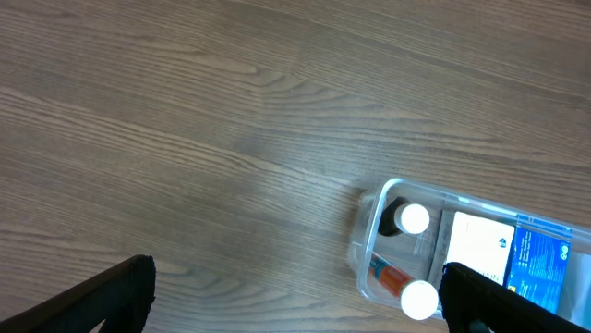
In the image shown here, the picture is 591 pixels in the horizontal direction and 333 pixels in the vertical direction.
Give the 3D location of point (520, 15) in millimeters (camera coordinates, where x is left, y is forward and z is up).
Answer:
(-347, 461, 236)

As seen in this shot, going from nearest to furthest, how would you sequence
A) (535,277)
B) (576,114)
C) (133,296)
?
(133,296) < (535,277) < (576,114)

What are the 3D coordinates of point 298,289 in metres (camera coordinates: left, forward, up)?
(-0.002, 0.395, -0.162)

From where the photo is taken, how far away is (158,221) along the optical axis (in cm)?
38.7

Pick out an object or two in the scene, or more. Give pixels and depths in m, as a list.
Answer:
- table [186,111]: 0.403 m

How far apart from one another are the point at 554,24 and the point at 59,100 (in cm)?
73.1

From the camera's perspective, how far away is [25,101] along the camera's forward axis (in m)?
0.386

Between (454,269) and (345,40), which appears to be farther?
(345,40)

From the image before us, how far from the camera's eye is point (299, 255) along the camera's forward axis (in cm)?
39.9

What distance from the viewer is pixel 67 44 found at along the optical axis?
0.398 meters

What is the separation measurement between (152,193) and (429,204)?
0.376m

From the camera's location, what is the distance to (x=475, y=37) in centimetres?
45.1

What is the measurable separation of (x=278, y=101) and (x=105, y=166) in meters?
0.243

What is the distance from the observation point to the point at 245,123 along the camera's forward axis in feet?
1.340

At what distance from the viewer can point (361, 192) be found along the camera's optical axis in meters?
0.414

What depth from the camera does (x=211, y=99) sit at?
0.407 meters

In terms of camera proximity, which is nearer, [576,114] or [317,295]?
[317,295]

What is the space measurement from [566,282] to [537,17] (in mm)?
393
